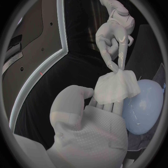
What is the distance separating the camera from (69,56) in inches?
48.18

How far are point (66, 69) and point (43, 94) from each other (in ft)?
2.087

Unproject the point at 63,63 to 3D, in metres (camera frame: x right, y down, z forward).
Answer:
(-0.526, -0.411, 1.089)

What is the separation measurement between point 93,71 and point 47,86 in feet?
3.121

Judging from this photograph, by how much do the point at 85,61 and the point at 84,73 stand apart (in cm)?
31.7

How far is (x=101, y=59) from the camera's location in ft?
3.228

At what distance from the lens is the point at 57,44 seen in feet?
3.255

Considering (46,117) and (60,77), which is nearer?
(46,117)

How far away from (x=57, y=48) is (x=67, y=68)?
619mm

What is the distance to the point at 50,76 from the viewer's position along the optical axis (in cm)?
92.9

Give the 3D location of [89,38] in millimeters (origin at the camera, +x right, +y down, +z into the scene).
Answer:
(108, -804, 865)

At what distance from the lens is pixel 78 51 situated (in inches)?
45.68

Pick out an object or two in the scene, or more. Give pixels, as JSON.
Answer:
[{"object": "balloon", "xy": [145, 105]}]

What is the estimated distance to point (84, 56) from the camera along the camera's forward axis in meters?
1.127

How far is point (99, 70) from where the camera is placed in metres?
0.913

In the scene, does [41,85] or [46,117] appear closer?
[46,117]

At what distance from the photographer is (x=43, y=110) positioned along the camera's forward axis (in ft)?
1.911
